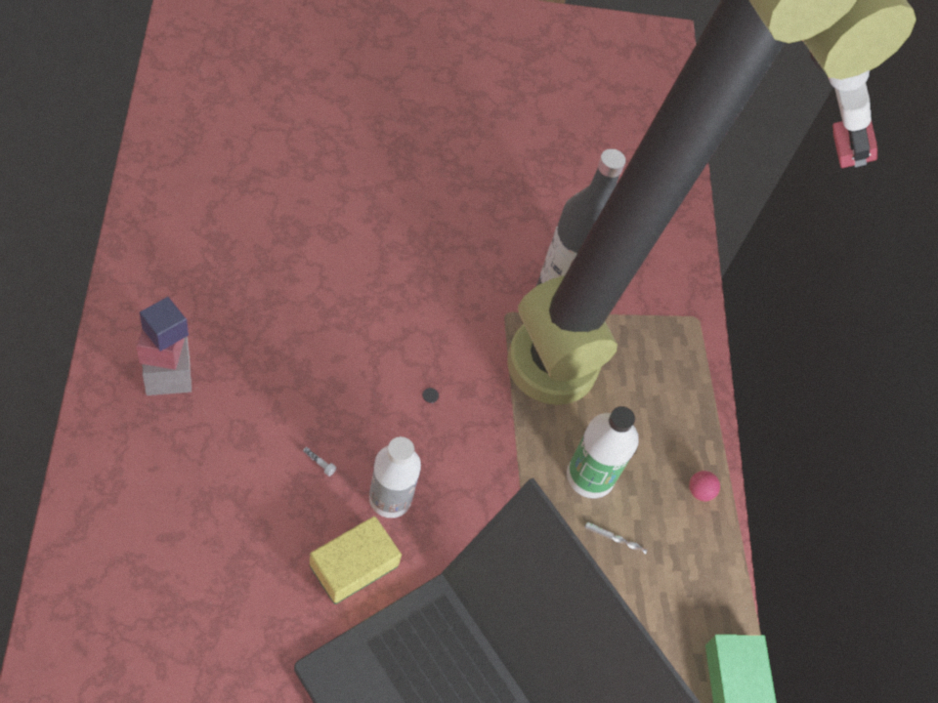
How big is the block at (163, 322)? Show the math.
True span ≈ 5.1 cm
Edges: (153, 304), (174, 342)
Span in the image = sqrt((174 - 153)^2 + (342 - 304)^2) = 43 px
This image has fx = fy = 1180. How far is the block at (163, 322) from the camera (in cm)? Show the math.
Depth = focal length * true span / span in the image = 1180 * 5.1 / 43 = 140.0 cm
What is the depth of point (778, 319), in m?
2.339
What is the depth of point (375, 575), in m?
1.416
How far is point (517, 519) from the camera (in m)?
1.353
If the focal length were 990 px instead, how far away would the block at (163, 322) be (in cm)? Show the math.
Depth = focal length * true span / span in the image = 990 * 5.1 / 43 = 117.4 cm
